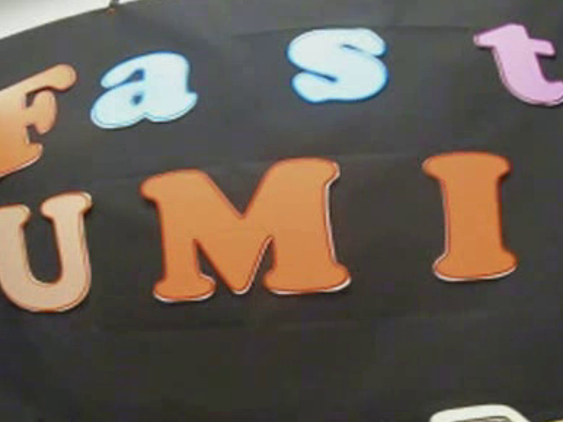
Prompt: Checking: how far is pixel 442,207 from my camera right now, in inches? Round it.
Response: 28 in

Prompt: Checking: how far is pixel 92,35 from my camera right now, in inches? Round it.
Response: 34 in

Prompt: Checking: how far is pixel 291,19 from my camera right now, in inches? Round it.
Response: 31 in

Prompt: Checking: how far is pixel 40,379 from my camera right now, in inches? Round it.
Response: 32 in

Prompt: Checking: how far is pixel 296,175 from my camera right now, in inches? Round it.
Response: 30 in

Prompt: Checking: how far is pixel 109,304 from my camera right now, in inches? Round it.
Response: 31 in

